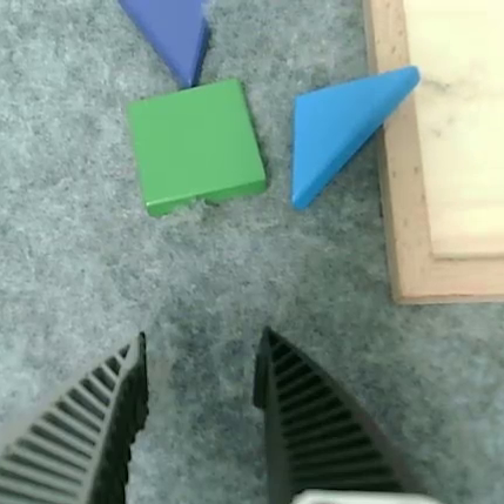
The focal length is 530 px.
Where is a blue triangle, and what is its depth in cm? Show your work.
Position in the image: (337, 118)
Endpoints: (307, 93), (362, 144)
Apparent size = √((362 − 307)² + (144 − 93)²) = 75 px
True size ≈ 2.2 cm
Distance = focal length × true size / apparent size = 530 × 2.2 / 75 = 15.5 cm
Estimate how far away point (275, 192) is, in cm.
15.9
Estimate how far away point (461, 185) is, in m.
0.153
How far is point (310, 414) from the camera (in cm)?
10.1
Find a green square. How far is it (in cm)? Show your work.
Position in the image: (194, 135)
Endpoints: (137, 160), (254, 133)
Apparent size = √((254 − 137)² + (160 − 133)²) = 120 px
True size ≈ 3.5 cm
Distance = focal length × true size / apparent size = 530 × 3.5 / 120 = 15.5 cm
